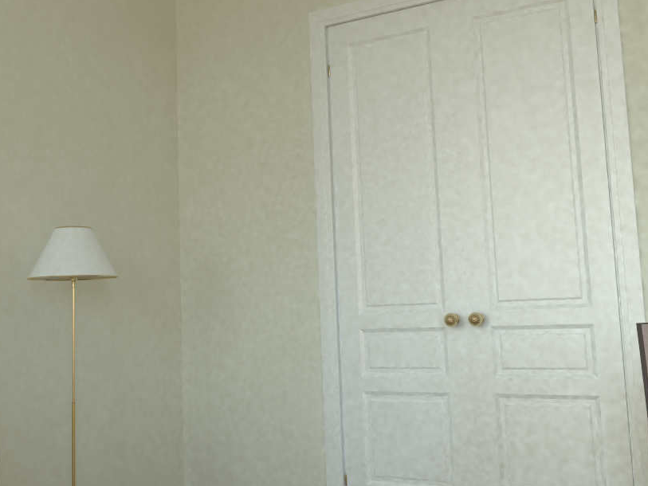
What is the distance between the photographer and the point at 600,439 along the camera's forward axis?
10.5 ft

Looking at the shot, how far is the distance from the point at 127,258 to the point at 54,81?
3.31 ft

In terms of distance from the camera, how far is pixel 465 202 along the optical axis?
140 inches

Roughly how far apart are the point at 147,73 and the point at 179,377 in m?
1.82

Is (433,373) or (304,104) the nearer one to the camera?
(433,373)

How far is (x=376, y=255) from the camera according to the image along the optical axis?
3.76m

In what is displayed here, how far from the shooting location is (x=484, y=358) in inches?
136

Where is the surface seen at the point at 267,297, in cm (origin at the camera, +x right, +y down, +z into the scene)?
(-32, 31, 404)

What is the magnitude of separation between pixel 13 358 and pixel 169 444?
1.22 metres

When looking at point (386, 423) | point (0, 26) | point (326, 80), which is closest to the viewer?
point (0, 26)

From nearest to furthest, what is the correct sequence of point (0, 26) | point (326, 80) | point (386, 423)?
point (0, 26) < point (386, 423) < point (326, 80)

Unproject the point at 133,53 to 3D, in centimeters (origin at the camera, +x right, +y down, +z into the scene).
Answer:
(-111, -110, 409)

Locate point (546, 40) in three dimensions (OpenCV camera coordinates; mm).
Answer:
(1086, -991, 3416)

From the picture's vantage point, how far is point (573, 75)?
11.0ft

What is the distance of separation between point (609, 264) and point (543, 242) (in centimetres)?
31

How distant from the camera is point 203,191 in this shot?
14.1ft

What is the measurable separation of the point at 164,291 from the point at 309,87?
4.81 feet

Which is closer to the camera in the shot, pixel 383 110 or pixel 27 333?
pixel 27 333

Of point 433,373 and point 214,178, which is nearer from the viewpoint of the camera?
point 433,373

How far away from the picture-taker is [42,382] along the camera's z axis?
3.37 meters

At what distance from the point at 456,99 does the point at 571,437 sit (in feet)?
5.69

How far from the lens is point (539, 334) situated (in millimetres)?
3360

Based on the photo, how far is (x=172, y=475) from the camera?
4144mm
